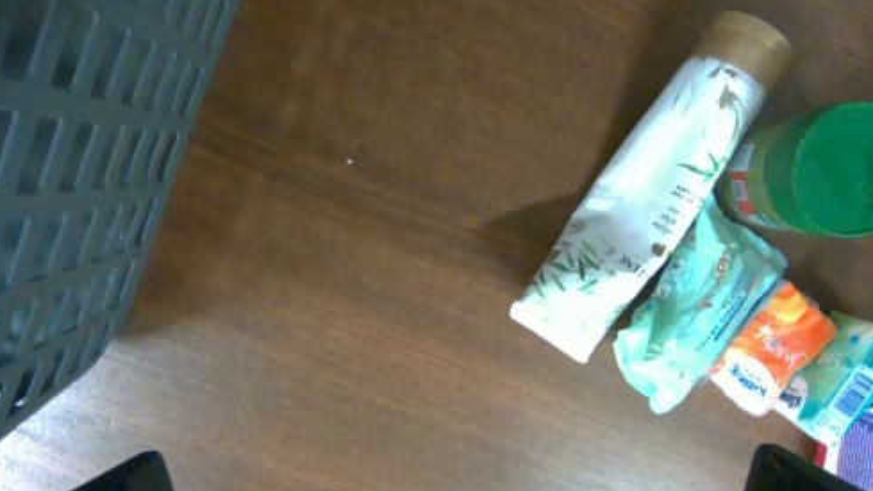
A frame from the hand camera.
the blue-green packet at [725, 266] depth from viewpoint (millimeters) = 330
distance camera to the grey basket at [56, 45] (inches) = 6.8
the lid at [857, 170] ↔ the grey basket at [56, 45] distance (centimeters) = 33.3
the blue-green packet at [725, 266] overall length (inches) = 4.7
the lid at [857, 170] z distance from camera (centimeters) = 28.0
